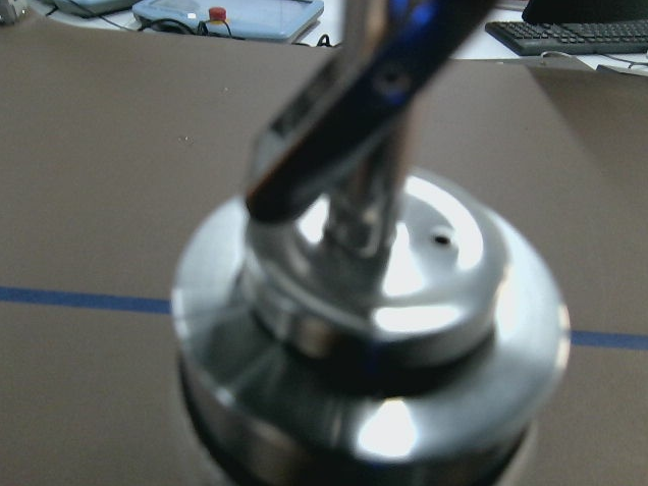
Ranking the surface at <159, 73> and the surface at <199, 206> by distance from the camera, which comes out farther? The surface at <159, 73>
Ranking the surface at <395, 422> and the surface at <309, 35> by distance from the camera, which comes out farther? The surface at <309, 35>
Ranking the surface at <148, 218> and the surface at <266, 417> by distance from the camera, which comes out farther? The surface at <148, 218>
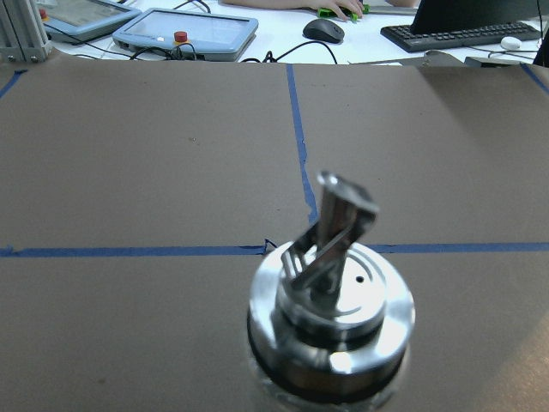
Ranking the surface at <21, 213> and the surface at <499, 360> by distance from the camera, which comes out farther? The surface at <21, 213>
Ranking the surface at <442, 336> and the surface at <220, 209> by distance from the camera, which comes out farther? The surface at <220, 209>
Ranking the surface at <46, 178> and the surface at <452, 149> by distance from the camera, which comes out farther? The surface at <452, 149>
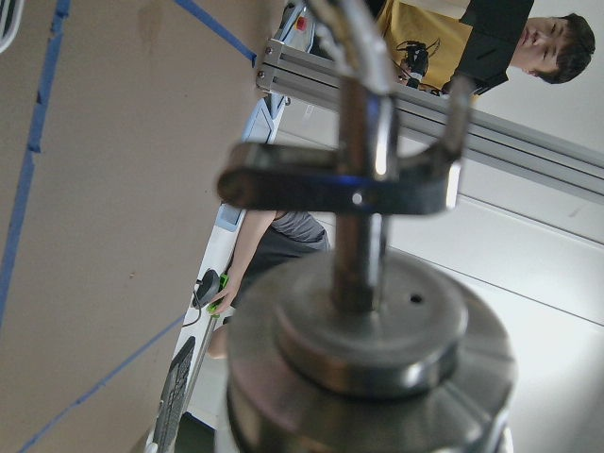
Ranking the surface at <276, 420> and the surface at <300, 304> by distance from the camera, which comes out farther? The surface at <300, 304>
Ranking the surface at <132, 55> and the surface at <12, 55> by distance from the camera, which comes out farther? The surface at <132, 55>
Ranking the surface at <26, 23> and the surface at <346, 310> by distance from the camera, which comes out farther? The surface at <26, 23>
